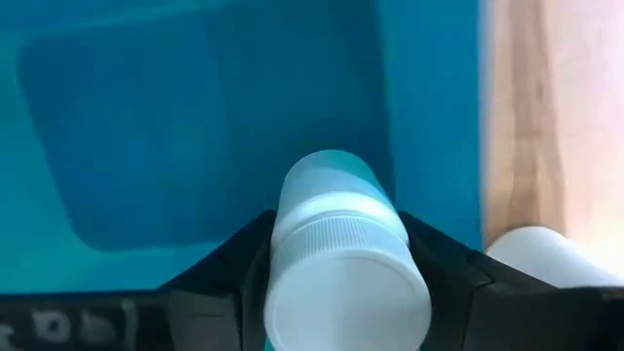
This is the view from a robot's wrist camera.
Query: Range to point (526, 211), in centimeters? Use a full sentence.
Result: In camera coordinates, point (526, 211) has a depth of 14.2 cm.
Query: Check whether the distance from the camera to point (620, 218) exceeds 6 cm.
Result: yes
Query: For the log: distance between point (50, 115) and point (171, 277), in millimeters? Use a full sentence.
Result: Measured in 3D, the distance from point (50, 115) to point (171, 277) is 98 mm.
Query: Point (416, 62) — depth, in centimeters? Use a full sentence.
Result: Along the camera's viewing axis, point (416, 62) is 13.0 cm out.
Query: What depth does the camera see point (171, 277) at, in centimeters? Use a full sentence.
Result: The distance between the lens and point (171, 277) is 16.5 cm.
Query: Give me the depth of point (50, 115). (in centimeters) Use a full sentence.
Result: Point (50, 115) sits 15.0 cm from the camera.
